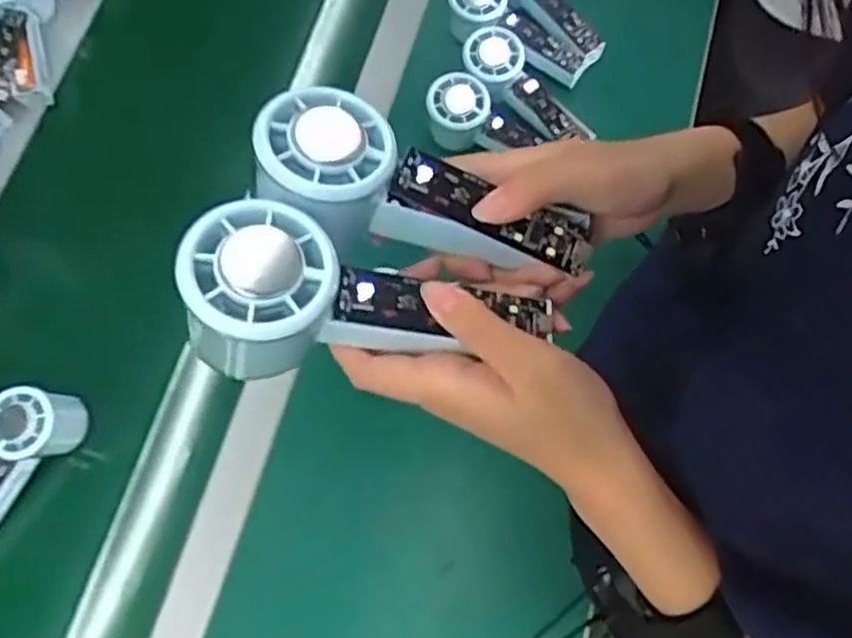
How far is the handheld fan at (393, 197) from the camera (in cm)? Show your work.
Opposite edges: (262, 106), (580, 274)
Physical size ~ 15.9 cm
Size in the image = sqrt((580 - 262)**2 + (274 - 106)**2) = 360 px
Focal length ~ 750 px
Distance = focal length * physical size / size in the image = 750 * 15.9 / 360 = 33.1 cm
